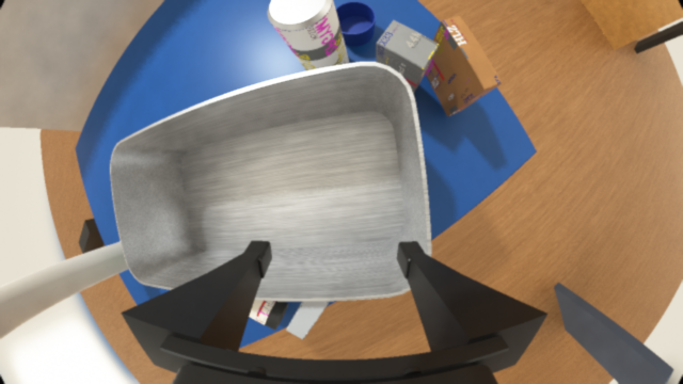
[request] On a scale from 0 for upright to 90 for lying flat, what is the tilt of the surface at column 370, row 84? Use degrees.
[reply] 0 degrees
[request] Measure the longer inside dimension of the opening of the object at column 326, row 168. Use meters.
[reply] 0.313 metres
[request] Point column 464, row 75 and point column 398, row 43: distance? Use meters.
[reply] 0.064 metres
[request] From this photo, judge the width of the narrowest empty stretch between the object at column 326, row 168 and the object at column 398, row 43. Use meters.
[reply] 0.026 metres
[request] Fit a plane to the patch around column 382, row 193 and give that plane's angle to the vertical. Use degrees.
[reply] 90 degrees
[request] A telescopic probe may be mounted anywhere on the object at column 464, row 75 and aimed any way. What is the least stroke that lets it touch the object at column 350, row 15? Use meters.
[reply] 0.071 metres
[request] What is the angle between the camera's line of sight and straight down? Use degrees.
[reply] 9 degrees
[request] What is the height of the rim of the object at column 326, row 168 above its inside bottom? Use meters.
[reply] 0.130 metres
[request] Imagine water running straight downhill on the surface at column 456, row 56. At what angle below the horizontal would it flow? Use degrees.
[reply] 90 degrees
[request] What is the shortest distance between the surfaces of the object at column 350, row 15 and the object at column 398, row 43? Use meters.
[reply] 0.041 metres
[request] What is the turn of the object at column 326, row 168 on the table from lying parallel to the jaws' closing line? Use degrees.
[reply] 8 degrees
